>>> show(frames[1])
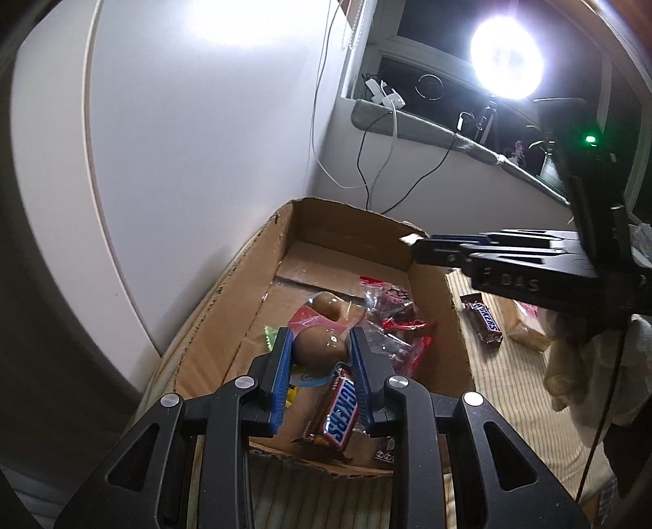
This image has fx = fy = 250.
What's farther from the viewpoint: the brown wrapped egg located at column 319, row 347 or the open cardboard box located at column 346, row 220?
the open cardboard box

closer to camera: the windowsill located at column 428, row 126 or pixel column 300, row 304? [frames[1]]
pixel column 300, row 304

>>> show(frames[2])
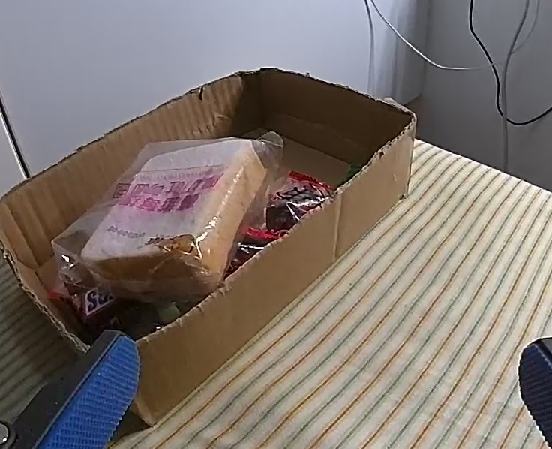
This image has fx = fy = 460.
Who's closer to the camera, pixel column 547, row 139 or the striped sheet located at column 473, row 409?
the striped sheet located at column 473, row 409

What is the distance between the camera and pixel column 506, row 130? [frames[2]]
0.649 metres

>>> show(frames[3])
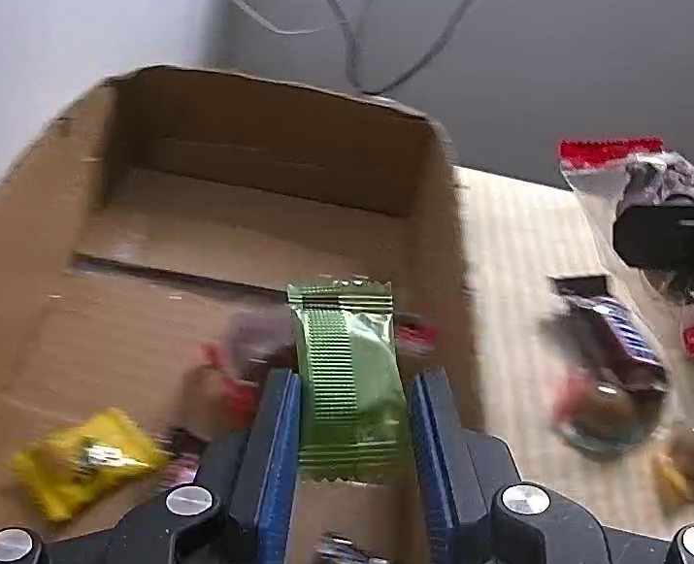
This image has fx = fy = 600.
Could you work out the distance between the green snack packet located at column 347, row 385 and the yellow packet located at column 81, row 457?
0.106 metres

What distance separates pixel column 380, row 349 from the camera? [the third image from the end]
0.176 metres

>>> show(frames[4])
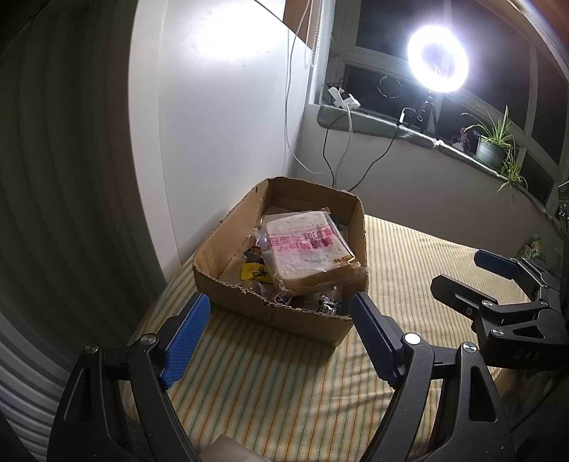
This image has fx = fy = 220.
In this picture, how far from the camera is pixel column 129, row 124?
0.127 metres

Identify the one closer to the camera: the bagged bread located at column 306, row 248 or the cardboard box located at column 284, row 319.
the cardboard box

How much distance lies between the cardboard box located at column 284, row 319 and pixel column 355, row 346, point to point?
0.091 metres

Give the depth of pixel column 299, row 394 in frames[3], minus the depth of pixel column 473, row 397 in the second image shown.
-0.088 metres

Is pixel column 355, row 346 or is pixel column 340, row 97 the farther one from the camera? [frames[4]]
pixel column 340, row 97

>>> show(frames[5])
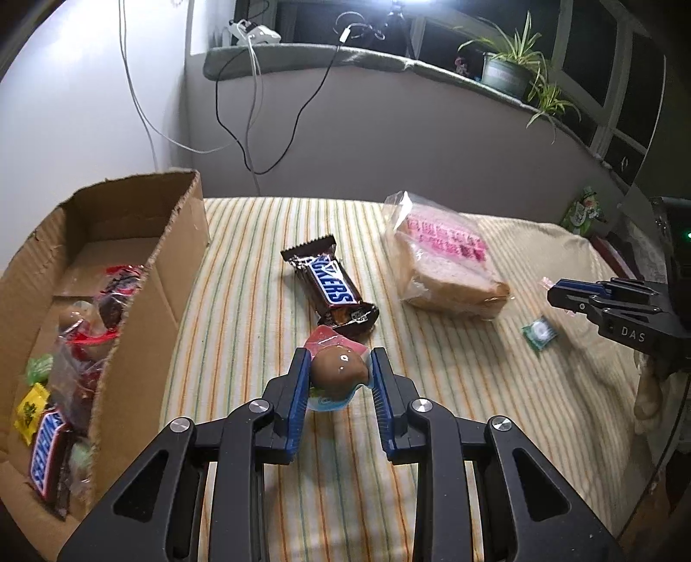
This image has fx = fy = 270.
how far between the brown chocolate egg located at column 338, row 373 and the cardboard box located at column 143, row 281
0.095 metres

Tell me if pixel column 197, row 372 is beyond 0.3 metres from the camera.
nope

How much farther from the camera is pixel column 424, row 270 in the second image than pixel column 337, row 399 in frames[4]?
0.121 metres

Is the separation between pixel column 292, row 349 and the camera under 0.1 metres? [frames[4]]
nope

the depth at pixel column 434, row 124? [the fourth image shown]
0.611 metres

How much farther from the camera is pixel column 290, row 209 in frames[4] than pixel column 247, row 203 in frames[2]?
0.157 metres

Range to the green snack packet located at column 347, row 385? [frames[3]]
0.123 metres

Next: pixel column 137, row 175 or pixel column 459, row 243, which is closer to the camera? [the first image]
pixel column 137, row 175

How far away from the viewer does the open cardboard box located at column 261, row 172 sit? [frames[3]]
0.311 metres

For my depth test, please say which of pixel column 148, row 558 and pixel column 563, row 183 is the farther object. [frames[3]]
pixel column 563, row 183

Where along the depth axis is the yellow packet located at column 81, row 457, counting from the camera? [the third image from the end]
0.174 metres

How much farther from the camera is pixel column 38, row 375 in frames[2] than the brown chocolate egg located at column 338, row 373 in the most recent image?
0.131 metres

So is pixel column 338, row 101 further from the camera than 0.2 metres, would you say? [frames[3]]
yep

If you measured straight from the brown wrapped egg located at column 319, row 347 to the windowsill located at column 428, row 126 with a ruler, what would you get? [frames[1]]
0.631 metres

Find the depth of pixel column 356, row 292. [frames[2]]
0.272 metres

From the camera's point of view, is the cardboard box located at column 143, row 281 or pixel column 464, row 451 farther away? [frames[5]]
the cardboard box located at column 143, row 281

